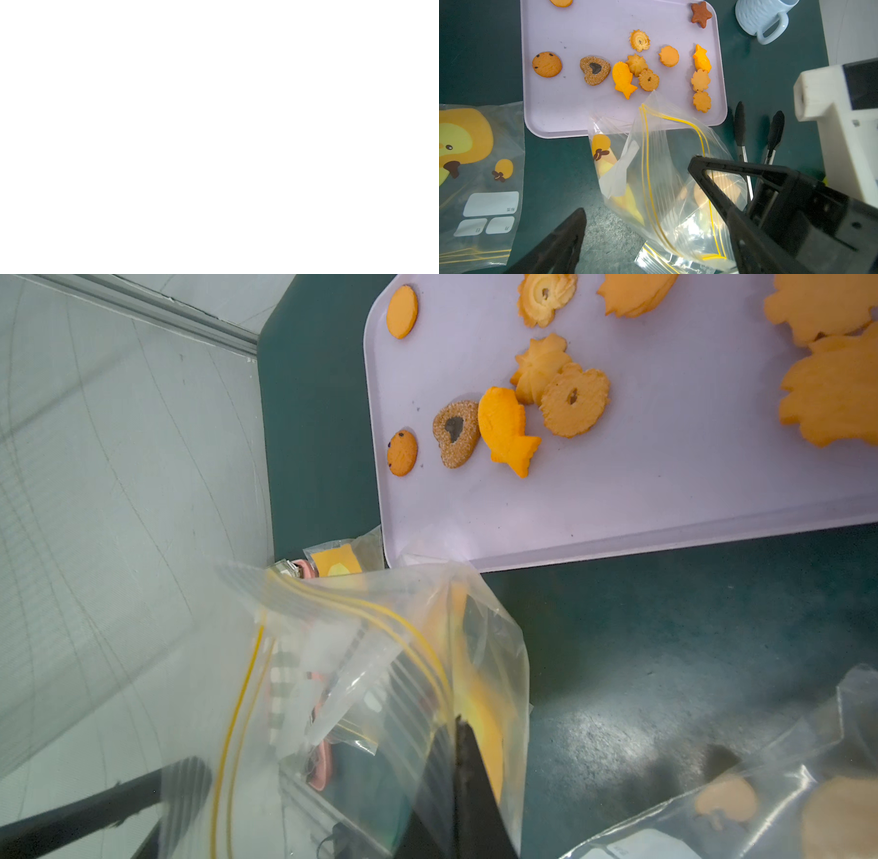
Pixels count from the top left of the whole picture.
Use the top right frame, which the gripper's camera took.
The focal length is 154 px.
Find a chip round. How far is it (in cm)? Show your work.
Pixel: (547, 63)
Edge pixels: (534, 71), (559, 58)
Size in the image = sqrt((559 - 534)^2 + (71 - 58)^2) = 28 px
Physical size: about 4.4 cm
Depth = focal length * physical size / size in the image = 154 * 4.4 / 28 = 24.2 cm
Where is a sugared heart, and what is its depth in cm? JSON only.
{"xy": [595, 70], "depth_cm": 27.6}
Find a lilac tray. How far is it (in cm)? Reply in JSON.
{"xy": [581, 35], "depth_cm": 28.1}
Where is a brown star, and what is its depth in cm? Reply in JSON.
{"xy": [700, 14], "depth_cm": 33.6}
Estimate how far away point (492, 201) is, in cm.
22.4
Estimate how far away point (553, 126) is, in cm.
25.7
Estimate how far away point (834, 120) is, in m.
0.098
